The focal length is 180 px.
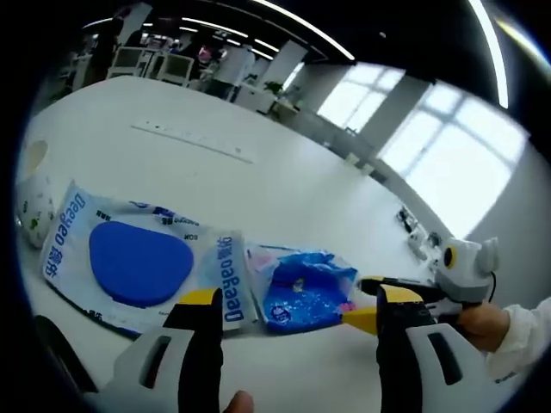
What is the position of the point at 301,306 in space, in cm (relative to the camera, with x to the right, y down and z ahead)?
(0.9, 9.8, 17.0)

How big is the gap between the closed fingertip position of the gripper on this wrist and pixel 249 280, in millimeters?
40

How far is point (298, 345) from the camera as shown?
0.144 m

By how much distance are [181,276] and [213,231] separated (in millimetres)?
65

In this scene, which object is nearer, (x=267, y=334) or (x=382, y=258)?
(x=267, y=334)

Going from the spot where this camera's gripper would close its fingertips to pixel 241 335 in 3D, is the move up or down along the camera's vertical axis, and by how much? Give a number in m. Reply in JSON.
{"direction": "down", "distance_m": 0.056}

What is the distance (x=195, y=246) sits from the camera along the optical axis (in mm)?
157

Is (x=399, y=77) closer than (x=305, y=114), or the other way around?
(x=305, y=114)

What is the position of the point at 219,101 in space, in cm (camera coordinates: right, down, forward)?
(-33.7, -50.7, 67.6)

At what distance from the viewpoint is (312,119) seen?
1979 mm

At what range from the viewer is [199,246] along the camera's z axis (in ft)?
0.521

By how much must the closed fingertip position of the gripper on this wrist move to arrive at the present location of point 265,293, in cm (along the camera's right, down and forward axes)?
(-2.1, 1.8, 1.7)

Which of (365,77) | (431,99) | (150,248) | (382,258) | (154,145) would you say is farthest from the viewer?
(365,77)

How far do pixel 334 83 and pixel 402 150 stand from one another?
2.757m

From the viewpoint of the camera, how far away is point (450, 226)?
4.882ft

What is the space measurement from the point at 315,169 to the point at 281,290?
49.4 centimetres

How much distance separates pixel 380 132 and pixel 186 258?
9.947ft

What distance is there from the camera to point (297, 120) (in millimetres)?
1951

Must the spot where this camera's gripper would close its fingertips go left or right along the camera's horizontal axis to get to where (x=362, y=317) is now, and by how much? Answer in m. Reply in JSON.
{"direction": "right", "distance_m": 0.067}

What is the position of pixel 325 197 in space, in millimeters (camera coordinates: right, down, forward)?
(79, -36, 452)

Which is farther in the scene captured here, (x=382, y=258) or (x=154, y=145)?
(x=382, y=258)

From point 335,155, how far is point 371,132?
2.047 metres

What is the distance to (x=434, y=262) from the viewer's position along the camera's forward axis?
0.592 metres

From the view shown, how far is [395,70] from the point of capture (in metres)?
2.241

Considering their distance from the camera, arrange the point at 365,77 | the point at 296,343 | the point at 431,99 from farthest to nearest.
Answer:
the point at 365,77, the point at 431,99, the point at 296,343

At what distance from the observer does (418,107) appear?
1926mm

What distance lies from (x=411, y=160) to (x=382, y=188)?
1257 mm
